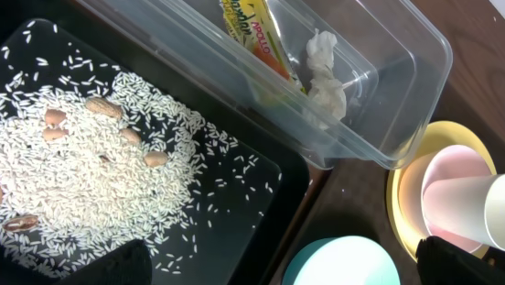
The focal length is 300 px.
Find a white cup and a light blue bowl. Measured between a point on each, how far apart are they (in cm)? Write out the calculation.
White cup: pixel (478, 207), depth ≈ 28.1 cm
Light blue bowl: pixel (341, 279), depth ≈ 30.6 cm
Gap across the image ≈ 14.8 cm
Depth gap = 30.6 - 28.1 = 2.5 cm
Straight-line distance = sqrt(gap across the image^2 + depth gap^2) = sqrt(14.8^2 + 2.5^2) = 15.0 cm
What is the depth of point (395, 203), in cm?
33.6
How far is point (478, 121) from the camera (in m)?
0.41
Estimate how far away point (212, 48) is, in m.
0.19
